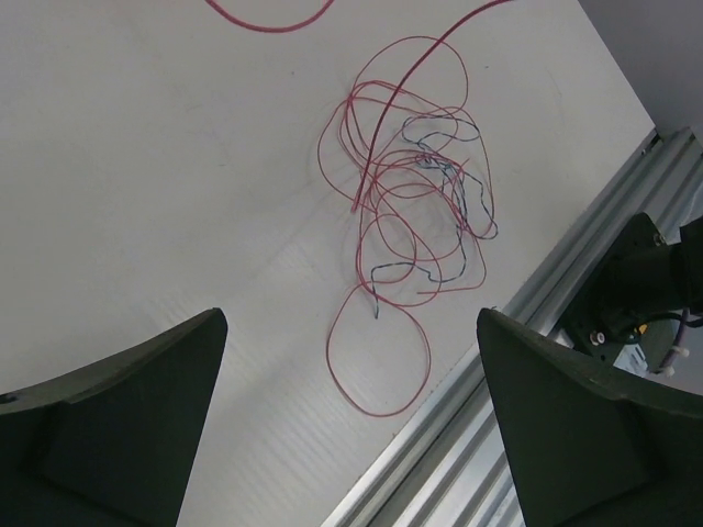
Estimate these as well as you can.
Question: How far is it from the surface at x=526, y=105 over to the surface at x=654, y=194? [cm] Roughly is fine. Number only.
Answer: 21

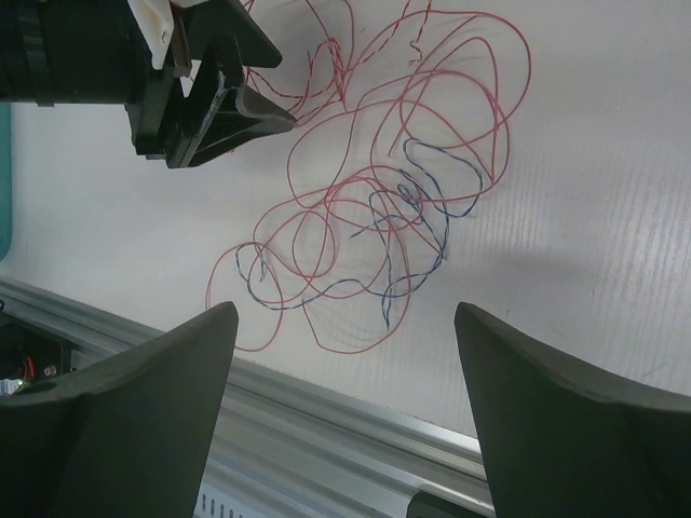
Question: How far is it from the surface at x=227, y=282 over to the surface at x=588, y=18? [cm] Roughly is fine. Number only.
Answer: 31

